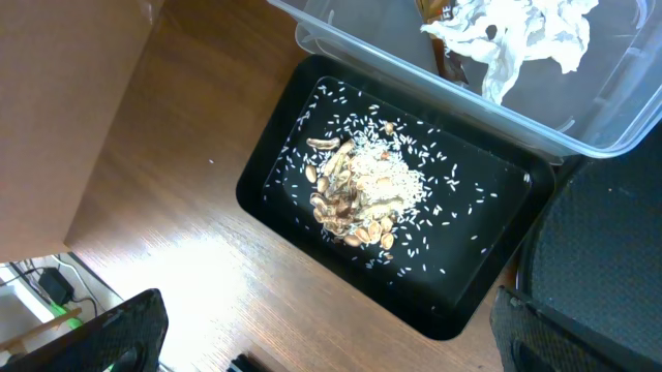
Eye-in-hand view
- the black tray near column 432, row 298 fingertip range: 27.9 cm
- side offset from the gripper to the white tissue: right by 17.7 cm
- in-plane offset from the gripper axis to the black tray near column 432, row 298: right by 10.3 cm, down by 18.0 cm
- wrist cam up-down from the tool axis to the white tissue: up by 7.1 cm
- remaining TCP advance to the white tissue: 24.1 cm
